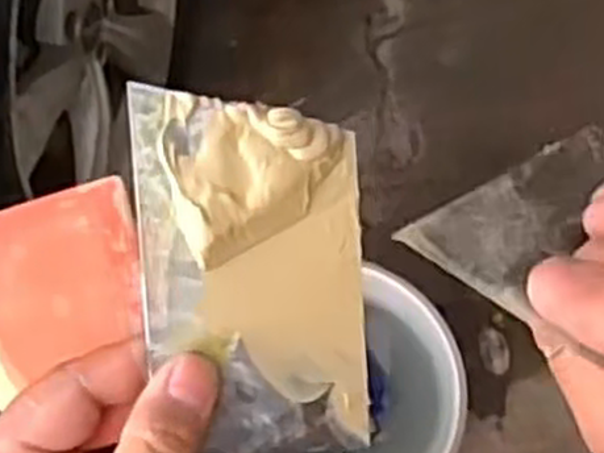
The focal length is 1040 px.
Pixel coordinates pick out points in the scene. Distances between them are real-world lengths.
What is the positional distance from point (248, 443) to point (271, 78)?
4.369 feet

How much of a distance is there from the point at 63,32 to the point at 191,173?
88.8 centimetres

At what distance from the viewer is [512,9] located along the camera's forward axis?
1673mm

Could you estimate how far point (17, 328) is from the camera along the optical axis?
37.2cm

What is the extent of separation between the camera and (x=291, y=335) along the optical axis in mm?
360

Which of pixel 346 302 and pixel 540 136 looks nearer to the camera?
pixel 346 302

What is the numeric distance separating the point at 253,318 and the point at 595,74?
135.1cm

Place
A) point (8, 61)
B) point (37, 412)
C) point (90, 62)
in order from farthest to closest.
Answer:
1. point (90, 62)
2. point (8, 61)
3. point (37, 412)

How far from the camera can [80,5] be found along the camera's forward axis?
119.4 cm

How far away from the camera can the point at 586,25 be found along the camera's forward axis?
1.600m

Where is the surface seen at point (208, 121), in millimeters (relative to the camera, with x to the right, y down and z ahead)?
(-31, -35, 347)

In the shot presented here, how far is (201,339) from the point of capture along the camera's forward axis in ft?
1.152

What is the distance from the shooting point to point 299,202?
0.354 meters

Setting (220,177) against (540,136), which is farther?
(540,136)

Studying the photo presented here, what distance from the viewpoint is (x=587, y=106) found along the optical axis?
62.97 inches

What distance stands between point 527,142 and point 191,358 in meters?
1.405

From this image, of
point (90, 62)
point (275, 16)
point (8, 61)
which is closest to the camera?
point (8, 61)

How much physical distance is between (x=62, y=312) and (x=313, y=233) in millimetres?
95

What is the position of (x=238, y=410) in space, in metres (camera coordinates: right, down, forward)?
(-0.022, 0.063, 0.358)

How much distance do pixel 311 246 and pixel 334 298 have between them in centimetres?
2.0

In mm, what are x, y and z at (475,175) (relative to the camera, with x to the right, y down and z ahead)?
(282, -82, 1672)

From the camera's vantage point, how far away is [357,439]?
36.8 cm

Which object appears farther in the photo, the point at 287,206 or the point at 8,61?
the point at 8,61
